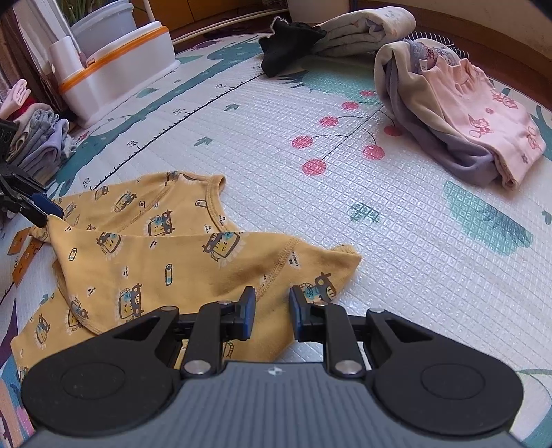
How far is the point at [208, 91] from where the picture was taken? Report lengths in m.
About 0.434 meters
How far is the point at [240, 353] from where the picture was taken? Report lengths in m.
About 0.144 meters
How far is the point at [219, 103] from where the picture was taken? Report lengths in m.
About 0.382 meters
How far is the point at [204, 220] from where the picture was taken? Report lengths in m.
About 0.224 meters
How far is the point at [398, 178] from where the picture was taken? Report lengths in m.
About 0.216 meters
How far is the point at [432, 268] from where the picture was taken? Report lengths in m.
About 0.160 meters
